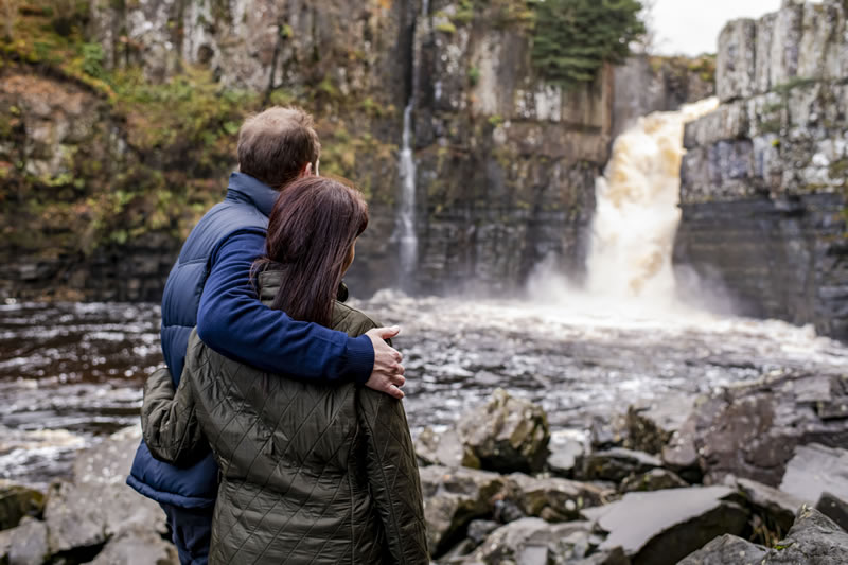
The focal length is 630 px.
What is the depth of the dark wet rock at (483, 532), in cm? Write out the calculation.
Endpoints: (475, 545), (500, 523)
Real span: about 25.4 cm
Apparent span = sqrt((500 - 475)^2 + (545 - 523)^2) = 33 px
Distance = focal length * real span / apparent span = 630 * 25.4 / 33 = 484.9 cm
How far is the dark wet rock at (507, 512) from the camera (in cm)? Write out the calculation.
Endpoints: (493, 515), (526, 515)
Real span: about 26.9 cm
Apparent span = 526 - 493 = 33 px
Distance = focal length * real span / apparent span = 630 * 26.9 / 33 = 513.5 cm
